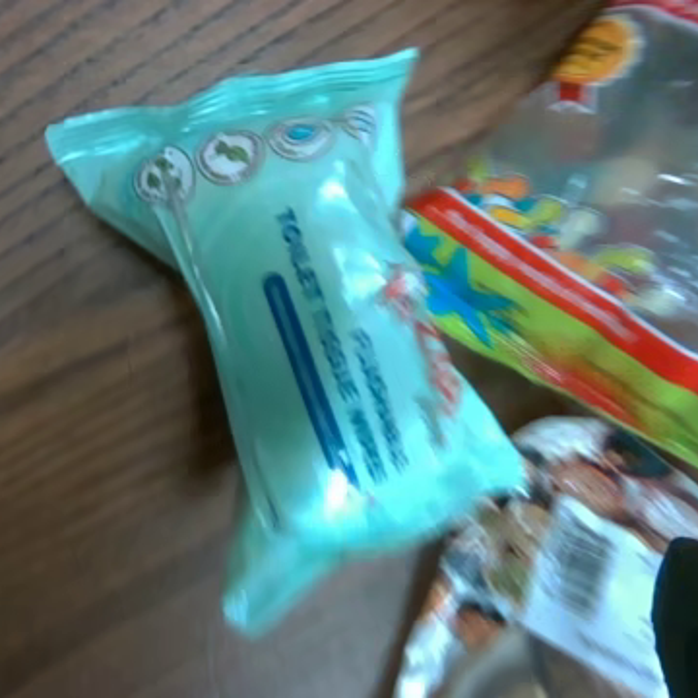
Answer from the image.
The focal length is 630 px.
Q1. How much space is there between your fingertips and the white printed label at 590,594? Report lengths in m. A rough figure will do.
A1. 0.11 m

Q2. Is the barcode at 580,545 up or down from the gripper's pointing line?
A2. down

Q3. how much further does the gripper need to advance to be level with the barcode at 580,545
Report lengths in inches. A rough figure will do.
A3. 2 in

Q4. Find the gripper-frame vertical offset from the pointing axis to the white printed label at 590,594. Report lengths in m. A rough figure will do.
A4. down by 0.06 m

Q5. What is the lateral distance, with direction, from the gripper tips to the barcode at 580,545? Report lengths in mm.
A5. right by 73 mm

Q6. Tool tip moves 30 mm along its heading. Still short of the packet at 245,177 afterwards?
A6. yes

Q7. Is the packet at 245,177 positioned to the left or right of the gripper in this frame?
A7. left

